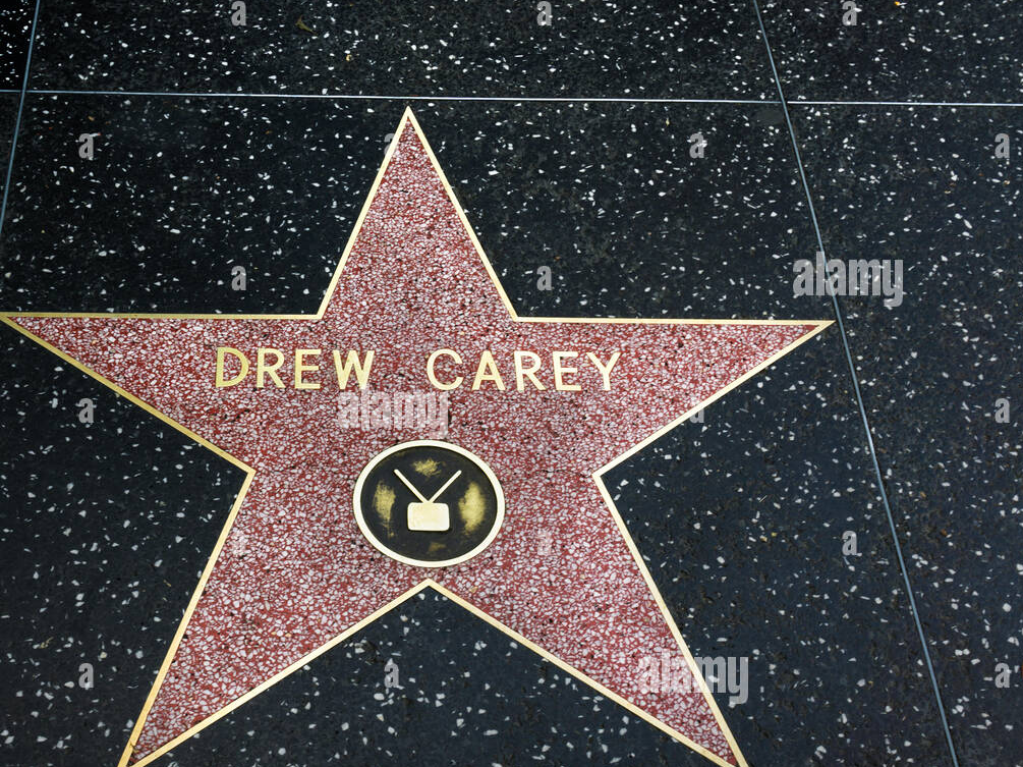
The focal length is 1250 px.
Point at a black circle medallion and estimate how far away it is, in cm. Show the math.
Position in the image: (428, 502)
Opposite edges: (353, 495), (502, 512)
Span in pixels = sqrt((502 - 353)**2 + (512 - 495)**2) = 150 px
True span ~ 15.2 cm
Distance = focal length * true span / span in pixels = 1250 * 15.2 / 150 = 126.7 cm
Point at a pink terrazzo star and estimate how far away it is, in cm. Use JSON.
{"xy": [513, 429], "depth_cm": 131.0}
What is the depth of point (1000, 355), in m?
1.367
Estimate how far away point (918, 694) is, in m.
1.206
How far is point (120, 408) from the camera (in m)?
1.311
